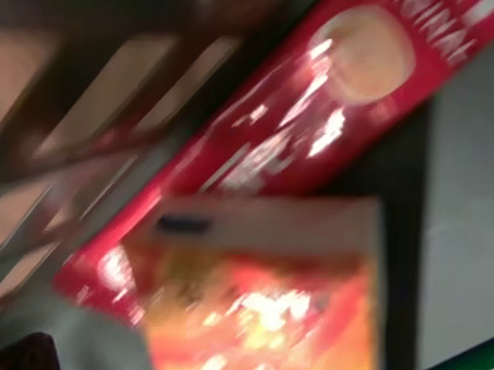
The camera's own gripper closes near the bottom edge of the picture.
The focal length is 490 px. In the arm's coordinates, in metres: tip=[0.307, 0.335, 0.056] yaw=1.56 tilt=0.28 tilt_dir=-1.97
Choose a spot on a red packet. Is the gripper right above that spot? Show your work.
Red packet: pixel (403, 41)
Going straight down, the gripper lands at: (283, 354)
Gap right in the picture ≈ 0.017 m
Gap up in the picture ≈ 0.059 m
Picture right, in the arm's axes = (cos(yaw), sin(yaw)) = (cos(1.56), sin(1.56)) = (0.011, 1.000)
Picture up, in the arm's axes = (-sin(yaw), cos(yaw)) = (-1.000, 0.011)
Move = gap right × picture right + gap up × picture up = 0.017 × (0.011, 1.000) + 0.059 × (-1.000, 0.011) = (-0.059, 0.018) m
New position = tip + move = (0.307, 0.335) + (-0.059, 0.018) = (0.248, 0.353) m
Length of the move = √((-0.059)² + 0.018²) = 0.062 m
Lined up (within 0.02 m)? 0.062 ≥ 0.02, so no
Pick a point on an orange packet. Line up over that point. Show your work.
Orange packet: pixel (268, 339)
Going straight down, the gripper lands at: (283, 354)
Gap right in the picture ≈ -0.003 m
Gap up in the picture ≈ 0.003 m
Picture right, in the arm's axes = (cos(yaw), sin(yaw)) = (cos(1.56), sin(1.56)) = (0.011, 1.000)
Picture up, in the arm's axes = (-sin(yaw), cos(yaw)) = (-1.000, 0.011)
Move = gap right × picture right + gap up × picture up = -0.003 × (0.011, 1.000) + 0.003 × (-1.000, 0.011) = (-0.003, -0.003) m
New position = tip + move = (0.307, 0.335) + (-0.003, -0.003) = (0.304, 0.332) m
Length of the move = √((-0.003)² + (-0.003)²) = 0.004 m
Lined up before the move (within 0.02 m)? 0.004 < 0.02, so yes
